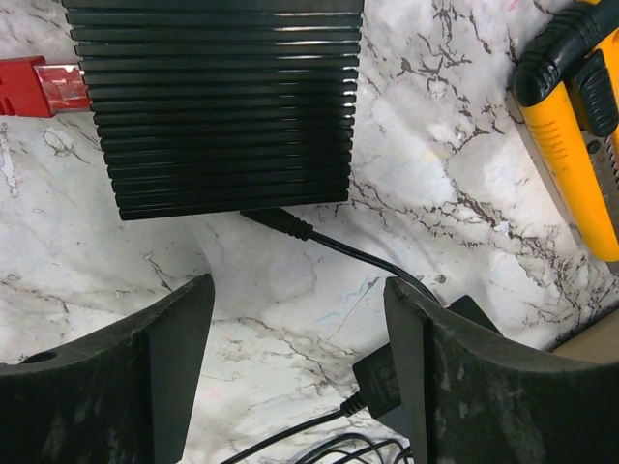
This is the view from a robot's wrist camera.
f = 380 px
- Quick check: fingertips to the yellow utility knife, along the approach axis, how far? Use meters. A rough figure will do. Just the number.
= 0.04
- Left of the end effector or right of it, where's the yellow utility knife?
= right
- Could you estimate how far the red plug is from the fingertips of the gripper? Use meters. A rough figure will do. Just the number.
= 0.10
